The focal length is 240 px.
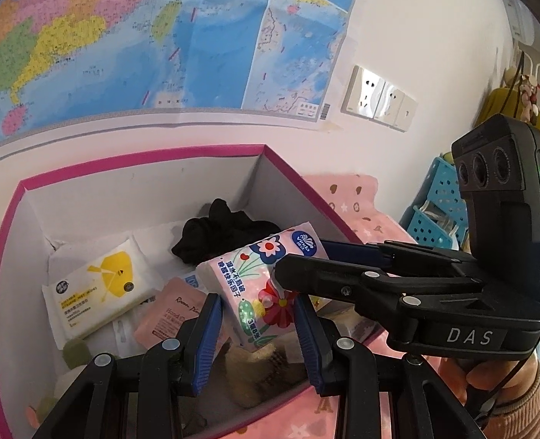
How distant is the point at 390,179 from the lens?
22.80 inches

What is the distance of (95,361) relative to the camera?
53 millimetres

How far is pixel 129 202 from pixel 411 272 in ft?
0.908

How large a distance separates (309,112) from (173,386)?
0.352m

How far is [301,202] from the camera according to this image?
0.808 feet

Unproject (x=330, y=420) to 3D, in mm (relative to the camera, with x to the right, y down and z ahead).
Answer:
(59, 184, 155)

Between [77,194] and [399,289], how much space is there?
10.93 inches

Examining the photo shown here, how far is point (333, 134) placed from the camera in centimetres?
37.5

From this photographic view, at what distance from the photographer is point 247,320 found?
0.352 feet

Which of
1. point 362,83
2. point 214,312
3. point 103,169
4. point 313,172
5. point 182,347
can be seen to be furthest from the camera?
point 313,172

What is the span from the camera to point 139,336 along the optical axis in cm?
15.7

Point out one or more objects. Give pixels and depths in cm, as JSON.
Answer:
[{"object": "black scrunchie", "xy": [227, 230], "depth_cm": 25.0}, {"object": "pink-rimmed white box", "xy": [136, 159], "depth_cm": 20.6}, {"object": "pink flowered tissue pack", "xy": [262, 280], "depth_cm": 12.0}, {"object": "pink sachet", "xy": [170, 314], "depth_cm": 17.2}]

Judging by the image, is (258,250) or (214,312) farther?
(258,250)

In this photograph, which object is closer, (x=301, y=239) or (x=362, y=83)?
(x=301, y=239)

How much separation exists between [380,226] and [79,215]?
0.495 meters

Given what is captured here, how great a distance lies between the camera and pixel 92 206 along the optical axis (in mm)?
204

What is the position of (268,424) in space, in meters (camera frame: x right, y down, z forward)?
(0.001, 0.174, 0.145)

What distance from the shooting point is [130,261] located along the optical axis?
0.208 meters
